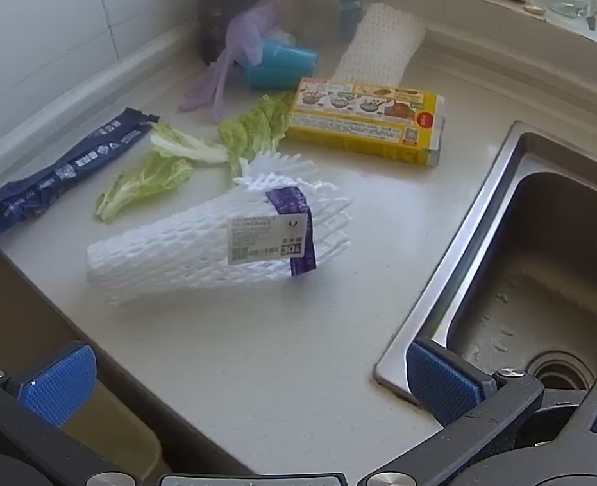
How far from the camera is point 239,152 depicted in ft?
1.334

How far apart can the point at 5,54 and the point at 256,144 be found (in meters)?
0.239

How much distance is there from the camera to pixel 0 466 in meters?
0.052

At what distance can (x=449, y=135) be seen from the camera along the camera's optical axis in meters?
0.434

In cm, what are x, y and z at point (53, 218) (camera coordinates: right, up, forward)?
(-22.0, 2.2, 39.1)

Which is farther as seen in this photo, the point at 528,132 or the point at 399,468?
the point at 528,132

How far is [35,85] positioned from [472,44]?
1.431 feet

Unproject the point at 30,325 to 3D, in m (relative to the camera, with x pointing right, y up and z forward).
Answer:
(-0.307, -0.097, 0.483)

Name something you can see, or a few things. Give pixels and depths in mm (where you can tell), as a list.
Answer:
- dark blue flattened wrapper (59, 185)
- stainless steel sink (572, 275)
- yellow rectangular carton (367, 121)
- purple label (303, 248): 337 mm

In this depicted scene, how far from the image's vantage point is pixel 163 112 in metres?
0.466

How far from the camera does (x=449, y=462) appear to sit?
0.063 metres

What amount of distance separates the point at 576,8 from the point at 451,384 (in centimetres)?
47.5

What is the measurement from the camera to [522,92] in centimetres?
44.7

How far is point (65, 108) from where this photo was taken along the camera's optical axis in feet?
1.311

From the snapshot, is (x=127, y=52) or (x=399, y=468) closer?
(x=399, y=468)

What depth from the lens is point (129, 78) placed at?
1.455 feet

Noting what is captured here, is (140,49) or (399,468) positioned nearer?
(399,468)

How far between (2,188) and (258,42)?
272mm
